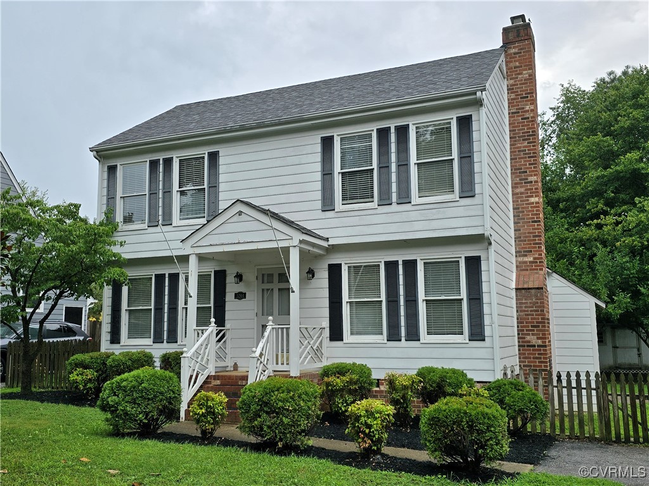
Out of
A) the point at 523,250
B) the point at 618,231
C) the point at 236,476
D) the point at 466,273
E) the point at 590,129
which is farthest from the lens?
the point at 590,129

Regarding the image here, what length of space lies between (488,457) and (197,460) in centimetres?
348

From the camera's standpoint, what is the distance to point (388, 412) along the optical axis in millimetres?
7258

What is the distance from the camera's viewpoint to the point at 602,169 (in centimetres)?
2198

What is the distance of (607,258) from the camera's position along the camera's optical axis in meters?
18.7

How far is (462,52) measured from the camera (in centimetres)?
1538

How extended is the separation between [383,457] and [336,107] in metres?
7.38

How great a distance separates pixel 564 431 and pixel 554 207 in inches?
697

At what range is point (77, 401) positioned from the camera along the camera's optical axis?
11.9m

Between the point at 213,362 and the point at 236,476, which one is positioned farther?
the point at 213,362

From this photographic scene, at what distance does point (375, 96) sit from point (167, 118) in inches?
260

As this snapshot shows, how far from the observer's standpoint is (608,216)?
68.7ft

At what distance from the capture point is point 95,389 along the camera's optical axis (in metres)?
12.1

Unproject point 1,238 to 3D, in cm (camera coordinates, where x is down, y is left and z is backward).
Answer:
(-4, 259, -447)

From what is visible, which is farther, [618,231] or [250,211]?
[618,231]

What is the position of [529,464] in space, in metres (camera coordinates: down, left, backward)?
(2.84, -2.63, -7.16)

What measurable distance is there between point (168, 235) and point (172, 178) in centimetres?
138

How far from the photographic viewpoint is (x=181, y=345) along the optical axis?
41.8 feet

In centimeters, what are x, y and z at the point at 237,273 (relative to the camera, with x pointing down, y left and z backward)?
(67, 194, -1252)

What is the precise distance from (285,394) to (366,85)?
28.0ft

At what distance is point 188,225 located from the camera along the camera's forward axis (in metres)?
13.0

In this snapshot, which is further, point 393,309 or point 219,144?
point 219,144

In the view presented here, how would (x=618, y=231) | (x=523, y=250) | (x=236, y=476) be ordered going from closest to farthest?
(x=236, y=476)
(x=523, y=250)
(x=618, y=231)
